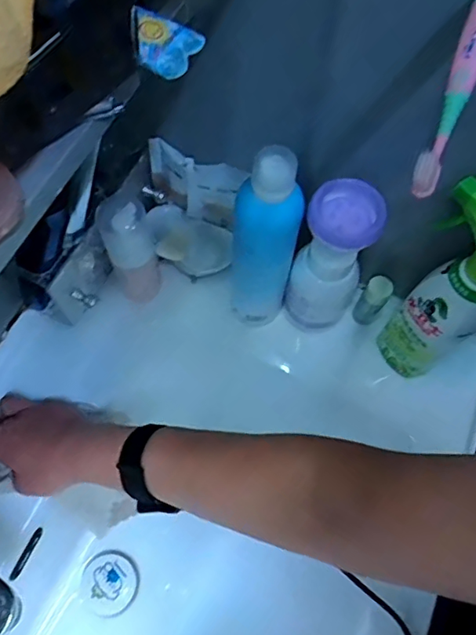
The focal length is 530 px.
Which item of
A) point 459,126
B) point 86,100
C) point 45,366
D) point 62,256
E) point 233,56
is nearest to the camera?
point 86,100

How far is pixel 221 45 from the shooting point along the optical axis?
0.440m

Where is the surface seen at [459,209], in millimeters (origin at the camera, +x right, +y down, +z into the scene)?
(175, -85, 422)

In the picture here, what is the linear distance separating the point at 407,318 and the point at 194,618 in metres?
0.401

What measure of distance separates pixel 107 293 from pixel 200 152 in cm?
18.1

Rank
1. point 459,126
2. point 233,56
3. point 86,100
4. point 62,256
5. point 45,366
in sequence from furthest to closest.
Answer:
point 45,366 → point 62,256 → point 233,56 → point 459,126 → point 86,100

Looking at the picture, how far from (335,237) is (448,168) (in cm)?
10.6

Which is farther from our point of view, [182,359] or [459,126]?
[182,359]

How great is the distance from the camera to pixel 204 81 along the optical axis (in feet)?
1.568

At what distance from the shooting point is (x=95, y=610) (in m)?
0.608

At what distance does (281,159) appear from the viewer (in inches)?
15.71

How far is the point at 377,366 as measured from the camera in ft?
1.908

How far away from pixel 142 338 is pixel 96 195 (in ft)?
0.531

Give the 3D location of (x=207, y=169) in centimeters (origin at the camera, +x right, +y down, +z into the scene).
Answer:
(-3.1, -14.9, 53.1)

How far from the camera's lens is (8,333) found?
1.882 ft

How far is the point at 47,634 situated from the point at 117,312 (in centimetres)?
36.8

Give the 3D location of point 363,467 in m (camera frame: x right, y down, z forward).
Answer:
(0.079, 0.094, 0.338)

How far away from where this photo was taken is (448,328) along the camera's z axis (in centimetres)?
47.1

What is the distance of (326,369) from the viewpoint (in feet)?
1.901

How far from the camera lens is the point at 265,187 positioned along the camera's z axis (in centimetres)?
41.6

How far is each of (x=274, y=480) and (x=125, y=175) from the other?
1.129 feet

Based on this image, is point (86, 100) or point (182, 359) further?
point (182, 359)

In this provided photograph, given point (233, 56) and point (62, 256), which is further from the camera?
point (62, 256)
